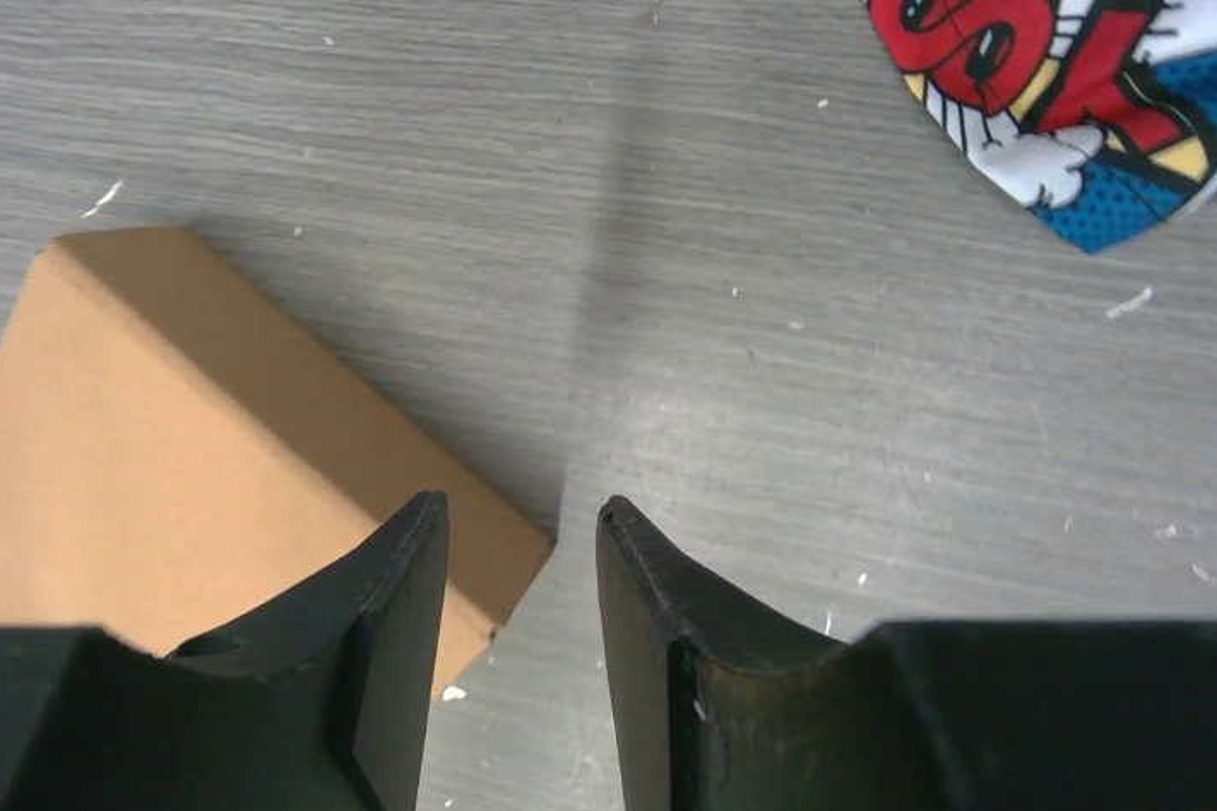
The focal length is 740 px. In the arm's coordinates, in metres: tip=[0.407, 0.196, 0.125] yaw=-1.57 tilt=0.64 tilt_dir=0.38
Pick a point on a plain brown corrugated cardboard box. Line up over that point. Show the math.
Plain brown corrugated cardboard box: pixel (185, 457)
Spot straight below the gripper: (608, 384)
Error right in the image ≈ -0.123 m
Error up in the image ≈ -0.017 m
Image right, in the arm's axes = (cos(yaw), sin(yaw)) = (cos(-1.57), sin(-1.57)) = (0.001, -1.000)
Image up, in the arm's axes = (-sin(yaw), cos(yaw)) = (1.000, 0.001)
Move = error right * image right + error up * image up = -0.123 * (0.001, -1.000) + (-0.017) * (1.000, 0.001) = (-0.017, 0.123) m
New position = tip + move = (0.407, 0.196) + (-0.017, 0.123) = (0.390, 0.319) m
Distance to move = sqrt((-0.017)^2 + 0.123^2) = 0.124 m
Lined up before the move (within 0.02 m)? 0.124 >= 0.02, so no
